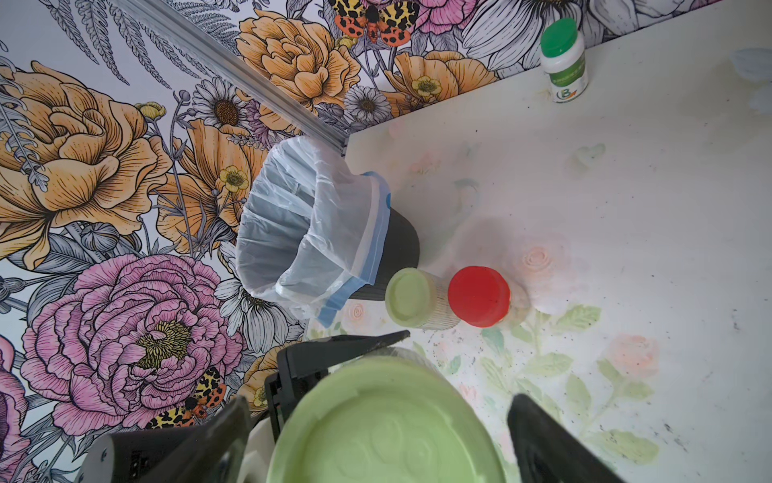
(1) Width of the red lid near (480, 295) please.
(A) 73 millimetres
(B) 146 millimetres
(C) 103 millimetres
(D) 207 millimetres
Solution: (A)
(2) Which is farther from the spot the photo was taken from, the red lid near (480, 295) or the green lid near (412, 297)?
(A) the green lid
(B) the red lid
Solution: (A)
